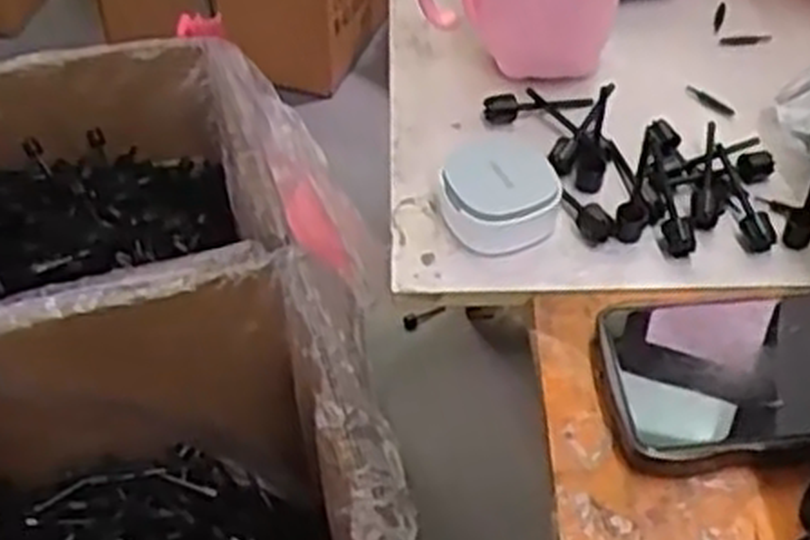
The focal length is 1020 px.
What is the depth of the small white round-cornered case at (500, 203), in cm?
50.2
